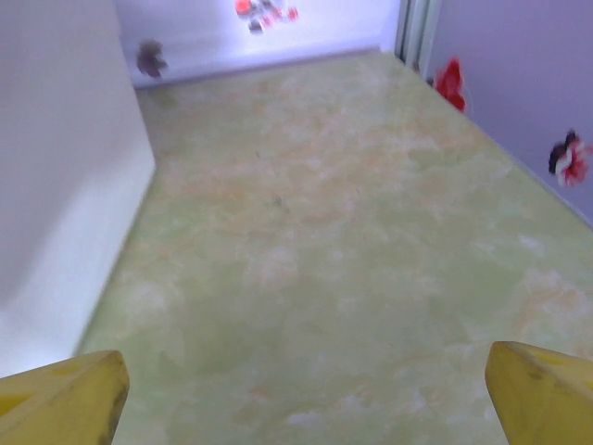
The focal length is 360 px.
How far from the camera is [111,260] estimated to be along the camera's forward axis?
21.9 centimetres

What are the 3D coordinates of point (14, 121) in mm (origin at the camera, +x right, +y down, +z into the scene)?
(-108, -38, 135)

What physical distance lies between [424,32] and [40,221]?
45.0 cm

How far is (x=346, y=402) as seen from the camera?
0.547ft

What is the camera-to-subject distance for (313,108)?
0.352 m

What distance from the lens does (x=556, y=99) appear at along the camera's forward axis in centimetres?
30.6

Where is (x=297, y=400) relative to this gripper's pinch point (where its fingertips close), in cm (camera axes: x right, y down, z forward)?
(-0.2, 4.7, 7.6)

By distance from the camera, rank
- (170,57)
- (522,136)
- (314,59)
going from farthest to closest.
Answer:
(314,59) → (170,57) → (522,136)

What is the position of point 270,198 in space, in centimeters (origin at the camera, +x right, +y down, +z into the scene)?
(-2.1, -1.8, 26.5)

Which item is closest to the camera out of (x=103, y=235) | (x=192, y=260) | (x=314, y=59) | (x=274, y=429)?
(x=274, y=429)

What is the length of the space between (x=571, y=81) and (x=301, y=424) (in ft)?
1.078

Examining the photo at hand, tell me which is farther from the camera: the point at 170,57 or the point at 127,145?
the point at 170,57

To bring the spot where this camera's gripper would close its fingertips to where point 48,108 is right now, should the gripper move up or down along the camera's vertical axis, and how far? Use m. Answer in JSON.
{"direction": "up", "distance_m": 0.086}

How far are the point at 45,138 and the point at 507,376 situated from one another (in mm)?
187

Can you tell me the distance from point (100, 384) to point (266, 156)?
0.238m

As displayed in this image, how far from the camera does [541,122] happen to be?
32.5 cm

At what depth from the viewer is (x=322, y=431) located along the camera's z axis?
0.521 ft

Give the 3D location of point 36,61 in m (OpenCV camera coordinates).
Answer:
(-0.106, -0.065, 0.145)

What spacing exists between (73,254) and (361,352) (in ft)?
0.502

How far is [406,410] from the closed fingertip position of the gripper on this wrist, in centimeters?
9.8

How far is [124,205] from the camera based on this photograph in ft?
0.771

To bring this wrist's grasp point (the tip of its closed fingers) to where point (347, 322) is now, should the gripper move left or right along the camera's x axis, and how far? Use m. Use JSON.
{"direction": "right", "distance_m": 0.025}

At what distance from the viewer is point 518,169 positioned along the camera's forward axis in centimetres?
27.7

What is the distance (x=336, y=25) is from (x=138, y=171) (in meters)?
0.311

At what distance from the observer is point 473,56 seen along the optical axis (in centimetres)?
38.6

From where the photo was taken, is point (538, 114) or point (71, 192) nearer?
point (71, 192)

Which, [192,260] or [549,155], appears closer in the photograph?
[192,260]
